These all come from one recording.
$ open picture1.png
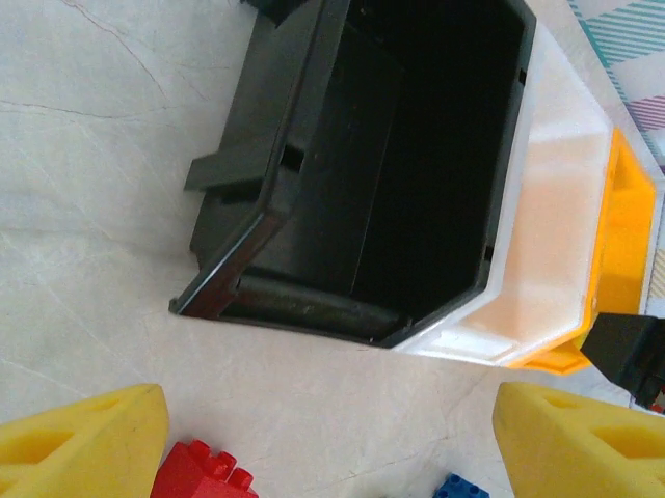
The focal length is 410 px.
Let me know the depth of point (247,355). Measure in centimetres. 20.2 centimeters.
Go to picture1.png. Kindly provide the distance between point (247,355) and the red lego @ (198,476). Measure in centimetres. Just about 5.7 centimeters.
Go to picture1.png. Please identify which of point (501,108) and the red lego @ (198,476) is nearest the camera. The red lego @ (198,476) is in front.
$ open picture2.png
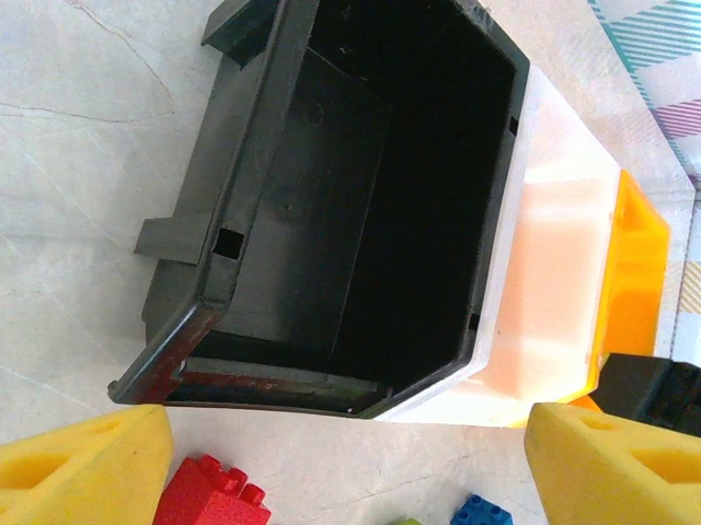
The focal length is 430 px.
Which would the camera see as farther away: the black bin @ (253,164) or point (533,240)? Point (533,240) is further away.
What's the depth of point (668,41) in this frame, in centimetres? 45.5 centimeters, roughly.
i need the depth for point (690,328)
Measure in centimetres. It's roughly 69.0 centimeters from the lens.
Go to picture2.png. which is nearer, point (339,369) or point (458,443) Point (339,369).
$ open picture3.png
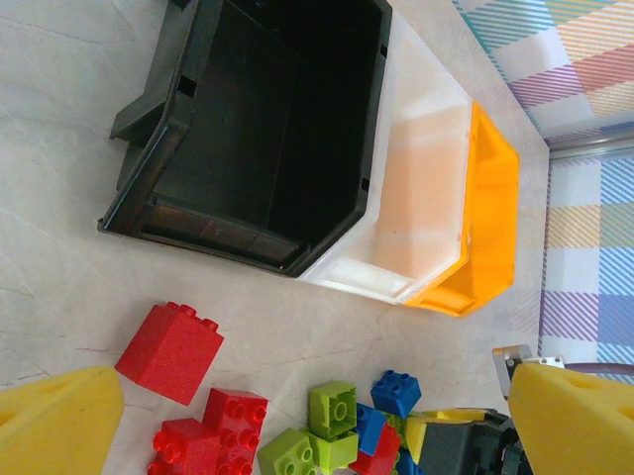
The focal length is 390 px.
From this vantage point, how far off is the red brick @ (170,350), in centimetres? The camera is 19.0 centimeters from the red brick @ (170,350).
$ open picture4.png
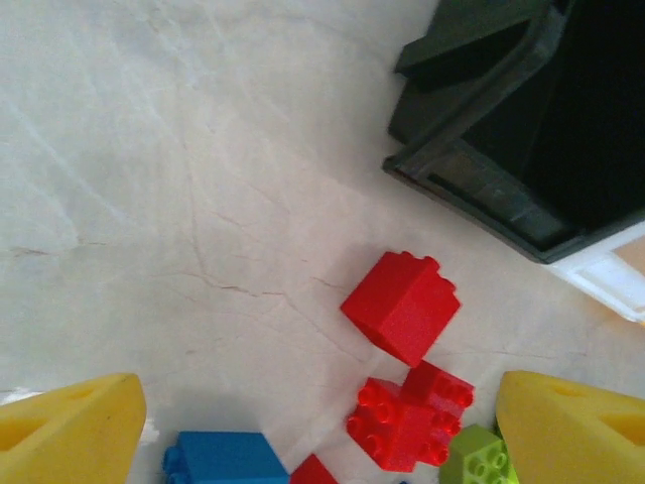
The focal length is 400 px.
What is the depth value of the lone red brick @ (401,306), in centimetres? 16.9 centimeters or so.
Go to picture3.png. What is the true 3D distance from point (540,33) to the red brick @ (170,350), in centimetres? roughly 62.8 centimeters
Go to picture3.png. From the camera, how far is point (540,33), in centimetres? That's 54.1 centimeters.
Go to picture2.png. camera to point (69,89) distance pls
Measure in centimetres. Close to 15.2 centimeters.
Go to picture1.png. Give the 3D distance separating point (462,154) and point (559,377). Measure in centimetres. My estimate is 35.9 centimeters.
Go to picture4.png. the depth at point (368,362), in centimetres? Roughly 20.4 centimeters.
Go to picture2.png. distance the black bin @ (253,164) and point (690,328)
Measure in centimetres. ~83.0 centimeters
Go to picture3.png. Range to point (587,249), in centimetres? The camera is 74.2 centimeters from point (587,249).
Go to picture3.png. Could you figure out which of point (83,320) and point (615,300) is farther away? I'd go with point (615,300).
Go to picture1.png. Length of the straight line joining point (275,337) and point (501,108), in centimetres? Looks like 15.7 centimeters.
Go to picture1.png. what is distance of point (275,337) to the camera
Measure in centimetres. Around 21.1 centimeters.
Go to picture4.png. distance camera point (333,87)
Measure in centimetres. About 17.5 centimeters from the camera.
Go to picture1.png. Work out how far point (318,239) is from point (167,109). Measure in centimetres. approx 9.7 centimeters
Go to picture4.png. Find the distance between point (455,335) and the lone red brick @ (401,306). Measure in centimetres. 8.2 centimeters
